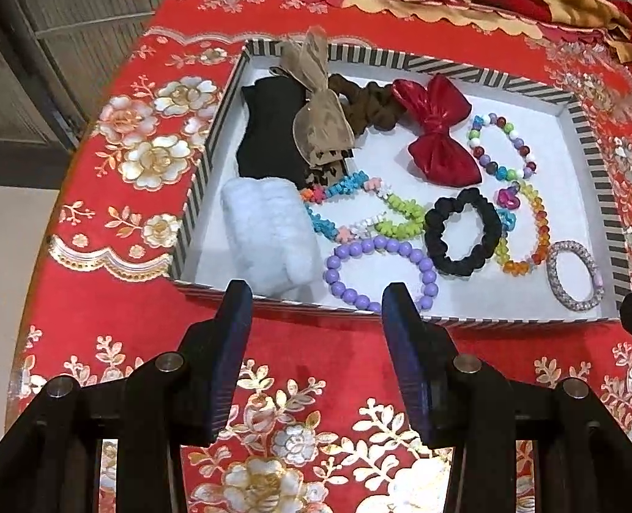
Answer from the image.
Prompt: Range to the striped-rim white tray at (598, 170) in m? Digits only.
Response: 0.262

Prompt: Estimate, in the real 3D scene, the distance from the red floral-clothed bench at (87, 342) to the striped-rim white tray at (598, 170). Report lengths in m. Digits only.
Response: 0.438

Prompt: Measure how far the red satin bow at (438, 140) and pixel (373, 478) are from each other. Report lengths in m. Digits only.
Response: 0.250

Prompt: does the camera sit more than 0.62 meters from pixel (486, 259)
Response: no

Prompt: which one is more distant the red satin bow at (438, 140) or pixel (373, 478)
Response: red satin bow at (438, 140)

